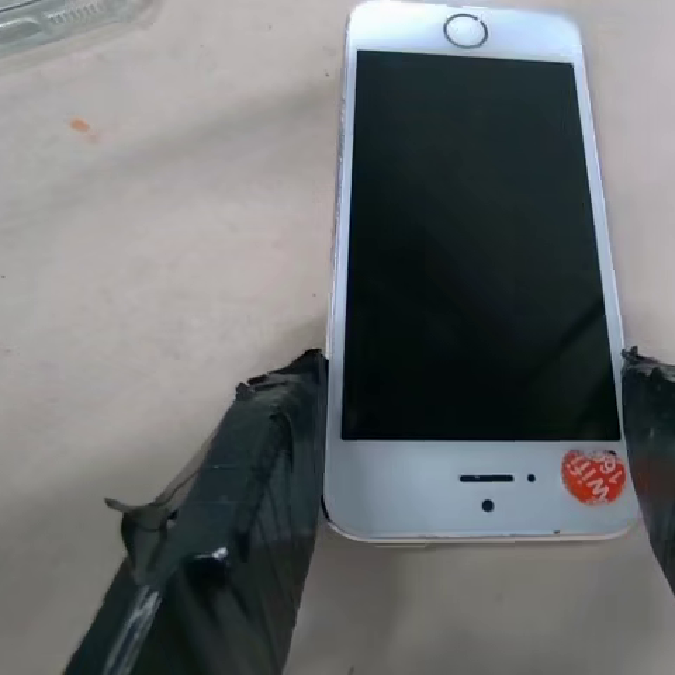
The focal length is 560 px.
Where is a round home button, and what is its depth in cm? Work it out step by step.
Position in the image: (463, 28)
Opposite edges: (445, 31), (487, 31)
Size in the image = 487 - 445 = 42 px
Physical size ≈ 1.0 cm
Depth = focal length * physical size / size in the image = 560 * 1.0 / 42 = 13.3 cm
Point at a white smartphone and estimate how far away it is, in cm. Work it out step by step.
Position in the image: (476, 326)
Opposite edges: (335, 271), (612, 271)
Size in the image = 612 - 335 = 277 px
Physical size ≈ 5.6 cm
Depth = focal length * physical size / size in the image = 560 * 5.6 / 277 = 11.3 cm
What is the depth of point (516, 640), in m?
0.096
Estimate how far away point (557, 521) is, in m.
0.093
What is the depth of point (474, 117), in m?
0.124
